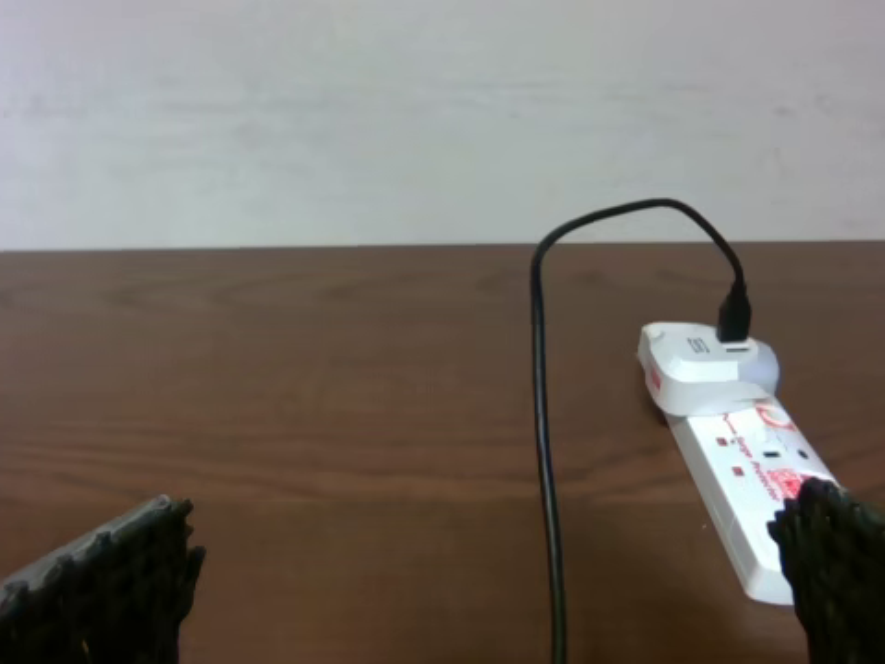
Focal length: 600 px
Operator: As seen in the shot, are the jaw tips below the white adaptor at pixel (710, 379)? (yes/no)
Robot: yes
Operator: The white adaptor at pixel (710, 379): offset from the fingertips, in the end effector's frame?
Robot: 12.9 cm to the right, 8.8 cm down and 21.4 cm forward
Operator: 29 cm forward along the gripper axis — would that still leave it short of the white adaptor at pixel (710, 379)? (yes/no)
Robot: no
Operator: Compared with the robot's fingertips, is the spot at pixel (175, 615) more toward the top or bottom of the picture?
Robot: bottom
